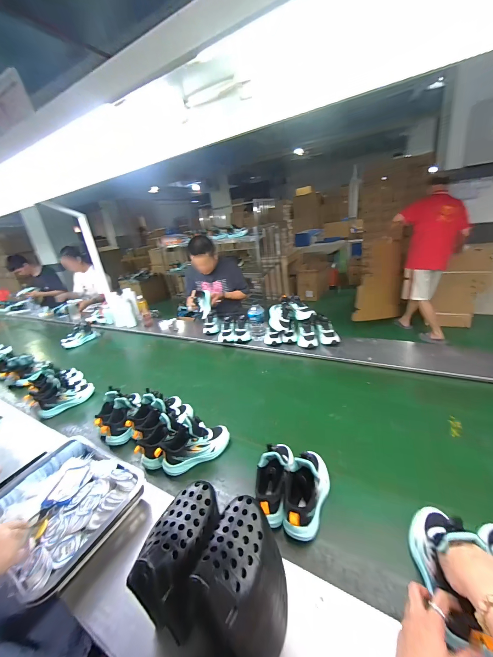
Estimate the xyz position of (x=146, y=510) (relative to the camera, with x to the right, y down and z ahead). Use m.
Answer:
(-0.236, 0.430, 0.631)

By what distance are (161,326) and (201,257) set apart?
1.710ft

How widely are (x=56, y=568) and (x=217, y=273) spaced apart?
1613 millimetres

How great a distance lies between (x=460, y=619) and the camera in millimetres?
385

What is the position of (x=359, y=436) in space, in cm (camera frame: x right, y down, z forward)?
(34.0, 32.1, 78.6)

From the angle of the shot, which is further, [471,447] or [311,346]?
[311,346]

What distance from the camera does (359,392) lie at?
3.275 ft

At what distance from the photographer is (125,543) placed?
1.888ft

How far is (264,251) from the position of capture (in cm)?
225.2

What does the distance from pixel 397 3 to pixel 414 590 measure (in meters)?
1.643

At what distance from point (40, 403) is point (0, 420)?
6.46 inches

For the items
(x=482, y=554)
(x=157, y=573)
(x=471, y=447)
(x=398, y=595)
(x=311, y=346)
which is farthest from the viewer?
(x=311, y=346)

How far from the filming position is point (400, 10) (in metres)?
0.875

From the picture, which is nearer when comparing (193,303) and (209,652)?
(209,652)

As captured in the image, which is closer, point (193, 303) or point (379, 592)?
point (379, 592)

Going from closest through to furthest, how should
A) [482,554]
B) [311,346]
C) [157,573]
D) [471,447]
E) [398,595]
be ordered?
[157,573] < [482,554] < [398,595] < [471,447] < [311,346]

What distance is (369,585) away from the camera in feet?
1.518

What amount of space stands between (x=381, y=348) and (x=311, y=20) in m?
1.456

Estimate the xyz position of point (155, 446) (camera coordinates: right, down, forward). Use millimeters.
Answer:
(-248, 323, 729)

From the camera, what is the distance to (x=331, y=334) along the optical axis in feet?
4.057

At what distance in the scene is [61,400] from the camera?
1.042 meters

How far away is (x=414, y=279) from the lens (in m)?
2.251

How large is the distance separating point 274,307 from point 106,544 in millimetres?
1044
